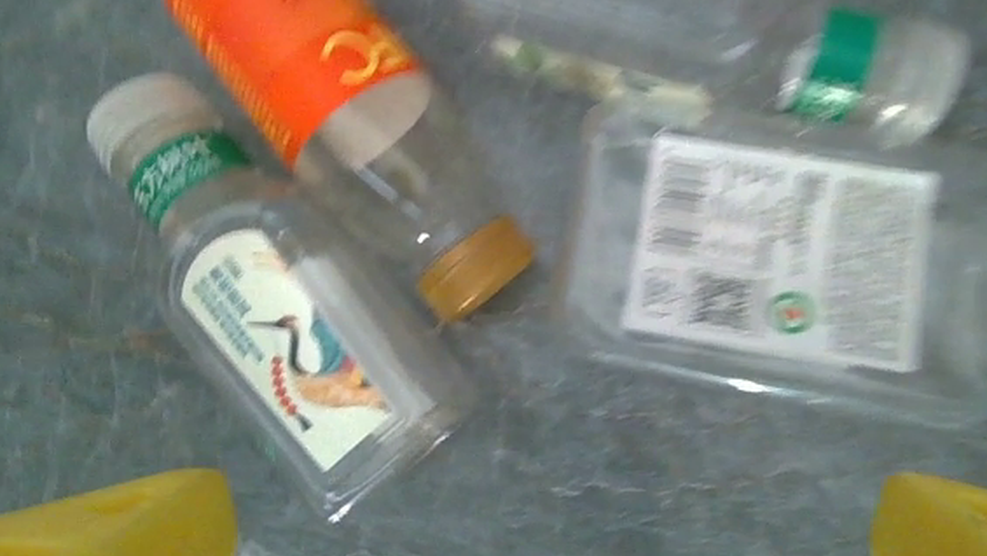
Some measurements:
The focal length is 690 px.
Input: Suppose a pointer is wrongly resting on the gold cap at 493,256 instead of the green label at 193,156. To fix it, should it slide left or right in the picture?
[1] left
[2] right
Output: 1
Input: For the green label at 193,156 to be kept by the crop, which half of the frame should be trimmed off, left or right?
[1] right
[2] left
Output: 1
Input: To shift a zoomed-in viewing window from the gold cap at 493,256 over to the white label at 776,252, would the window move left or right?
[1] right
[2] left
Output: 1
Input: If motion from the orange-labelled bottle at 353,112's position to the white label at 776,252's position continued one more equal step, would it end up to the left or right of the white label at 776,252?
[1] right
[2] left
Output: 1
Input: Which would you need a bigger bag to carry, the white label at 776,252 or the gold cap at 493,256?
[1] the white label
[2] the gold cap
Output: 1
